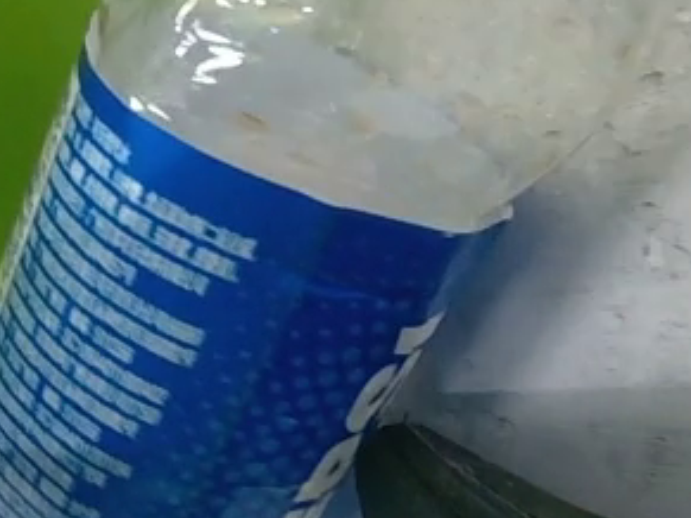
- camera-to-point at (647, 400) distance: 12.9 cm
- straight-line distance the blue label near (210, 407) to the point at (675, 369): 5.3 cm
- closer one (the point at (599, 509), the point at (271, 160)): the point at (271, 160)
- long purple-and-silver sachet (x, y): long purple-and-silver sachet not visible
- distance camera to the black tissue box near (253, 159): no black tissue box in this image
